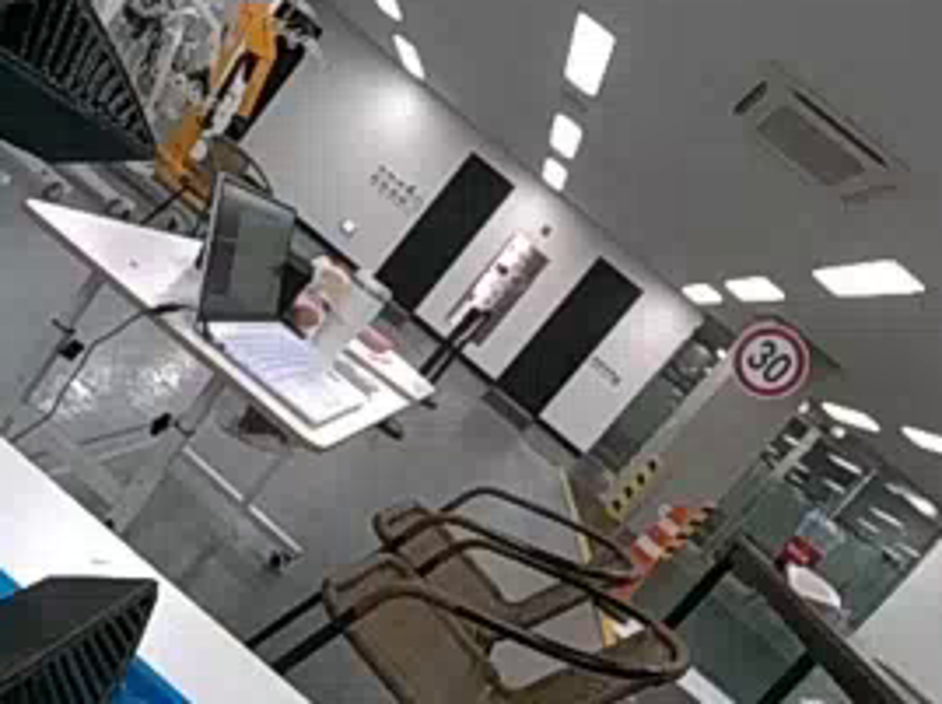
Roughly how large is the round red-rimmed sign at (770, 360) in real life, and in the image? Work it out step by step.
Physical size ≈ 45.3 cm
Opposite edges: (770, 323), (770, 397)
Size in pixels = 397 - 323 = 74 px
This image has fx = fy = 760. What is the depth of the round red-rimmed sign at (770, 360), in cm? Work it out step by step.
Depth = focal length · physical size / size in pixels = 760 · 45.3 / 74 = 465.2 cm
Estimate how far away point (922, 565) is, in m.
9.04
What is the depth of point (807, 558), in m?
1.78
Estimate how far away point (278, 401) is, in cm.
114.3
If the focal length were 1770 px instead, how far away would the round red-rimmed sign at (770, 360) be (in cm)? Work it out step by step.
Depth = focal length · physical size / size in pixels = 1770 · 45.3 / 74 = 1083.5 cm
